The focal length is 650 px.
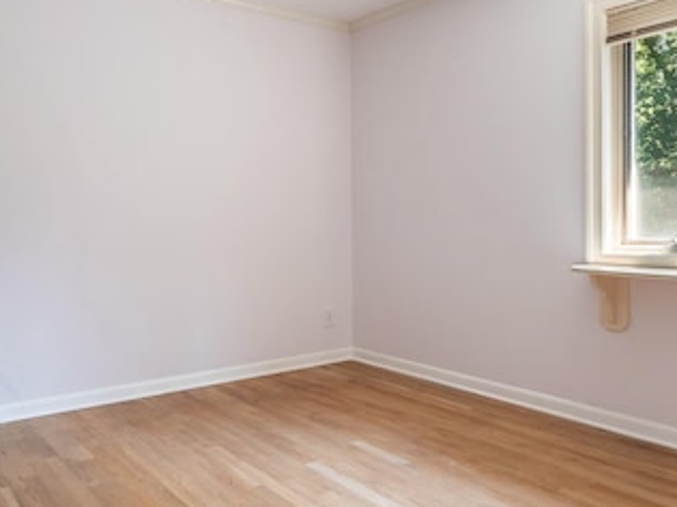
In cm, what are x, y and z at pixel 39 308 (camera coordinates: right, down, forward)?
(-160, 29, 382)

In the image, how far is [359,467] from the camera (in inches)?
113

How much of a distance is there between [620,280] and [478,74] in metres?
1.52

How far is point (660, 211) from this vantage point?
3030mm

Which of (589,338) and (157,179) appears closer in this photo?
(589,338)

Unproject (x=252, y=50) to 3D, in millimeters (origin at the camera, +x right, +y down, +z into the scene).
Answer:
(-558, -1374, 4442)

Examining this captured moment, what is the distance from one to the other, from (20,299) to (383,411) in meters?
2.05

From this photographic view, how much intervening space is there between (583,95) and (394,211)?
1661 millimetres

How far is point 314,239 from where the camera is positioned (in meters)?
4.79

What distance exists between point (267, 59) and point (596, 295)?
2.70 meters

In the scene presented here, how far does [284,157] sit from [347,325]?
1.33 metres

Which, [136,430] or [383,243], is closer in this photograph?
[136,430]

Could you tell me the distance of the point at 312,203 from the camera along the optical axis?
477 cm

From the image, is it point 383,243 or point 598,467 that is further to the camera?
point 383,243

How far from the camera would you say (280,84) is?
180 inches

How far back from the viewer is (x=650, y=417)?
118 inches

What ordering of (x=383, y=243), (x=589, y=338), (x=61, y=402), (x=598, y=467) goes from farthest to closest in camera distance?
(x=383, y=243) > (x=61, y=402) > (x=589, y=338) > (x=598, y=467)

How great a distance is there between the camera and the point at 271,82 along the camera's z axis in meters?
4.53

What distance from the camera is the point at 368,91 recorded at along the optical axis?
4.71 meters

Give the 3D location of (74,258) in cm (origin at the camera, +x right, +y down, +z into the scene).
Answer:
(-146, 2, 391)

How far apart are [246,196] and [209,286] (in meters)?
0.64

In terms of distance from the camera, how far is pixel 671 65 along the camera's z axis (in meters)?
2.94

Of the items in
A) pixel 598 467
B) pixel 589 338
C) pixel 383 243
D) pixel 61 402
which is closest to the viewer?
pixel 598 467
